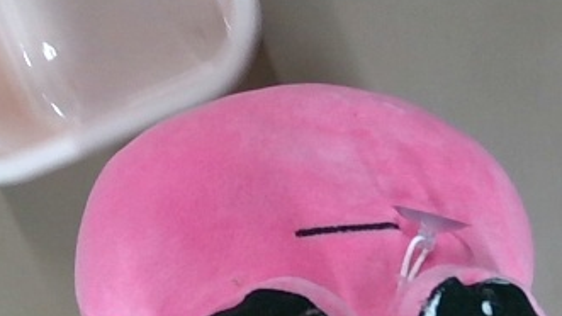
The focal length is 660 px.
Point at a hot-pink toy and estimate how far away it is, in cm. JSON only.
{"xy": [304, 197], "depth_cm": 21.5}
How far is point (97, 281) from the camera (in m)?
0.221
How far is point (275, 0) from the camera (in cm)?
53.0
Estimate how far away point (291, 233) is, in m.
0.208
